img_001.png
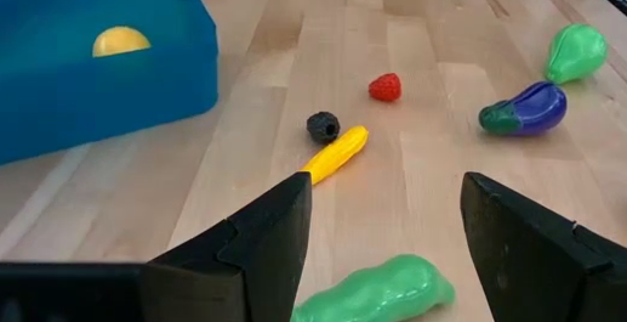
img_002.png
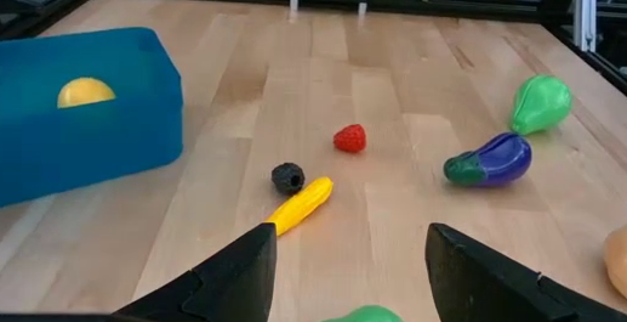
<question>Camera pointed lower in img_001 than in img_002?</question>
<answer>Yes</answer>
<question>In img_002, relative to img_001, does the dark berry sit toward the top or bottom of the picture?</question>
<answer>Bottom</answer>
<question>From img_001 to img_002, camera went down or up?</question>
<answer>Up</answer>
